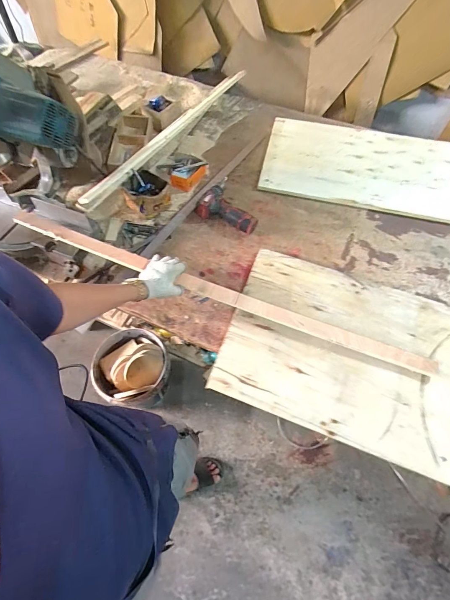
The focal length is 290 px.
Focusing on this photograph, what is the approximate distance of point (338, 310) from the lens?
2.480 ft

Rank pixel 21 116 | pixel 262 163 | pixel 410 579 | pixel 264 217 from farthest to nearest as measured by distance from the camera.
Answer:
pixel 410 579, pixel 262 163, pixel 264 217, pixel 21 116

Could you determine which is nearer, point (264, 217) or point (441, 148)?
point (264, 217)

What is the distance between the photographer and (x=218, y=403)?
1.331 metres

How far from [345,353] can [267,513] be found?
0.851m

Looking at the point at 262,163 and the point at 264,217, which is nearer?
the point at 264,217

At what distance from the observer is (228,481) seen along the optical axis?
1.212 m

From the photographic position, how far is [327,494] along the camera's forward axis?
3.959 ft

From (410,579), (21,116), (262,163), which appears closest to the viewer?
(21,116)

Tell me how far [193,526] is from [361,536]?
0.623 m

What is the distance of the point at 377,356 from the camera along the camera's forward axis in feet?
2.284

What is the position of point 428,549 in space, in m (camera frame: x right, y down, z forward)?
(0.735, 0.905, 1.146)

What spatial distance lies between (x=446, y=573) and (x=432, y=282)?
108.8 centimetres

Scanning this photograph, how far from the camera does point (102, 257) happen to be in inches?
30.28

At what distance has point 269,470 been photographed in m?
1.238

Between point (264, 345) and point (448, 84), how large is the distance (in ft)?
4.533

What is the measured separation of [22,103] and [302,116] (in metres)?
0.904

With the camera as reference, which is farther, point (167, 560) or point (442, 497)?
point (442, 497)

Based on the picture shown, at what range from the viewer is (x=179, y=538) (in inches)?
44.03

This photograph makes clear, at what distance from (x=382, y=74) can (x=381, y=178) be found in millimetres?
651

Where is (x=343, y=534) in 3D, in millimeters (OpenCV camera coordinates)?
(436, 869, 1152)

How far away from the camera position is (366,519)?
117.9 centimetres

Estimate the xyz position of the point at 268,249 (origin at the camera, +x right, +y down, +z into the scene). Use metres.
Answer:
(0.122, -0.147, 0.846)
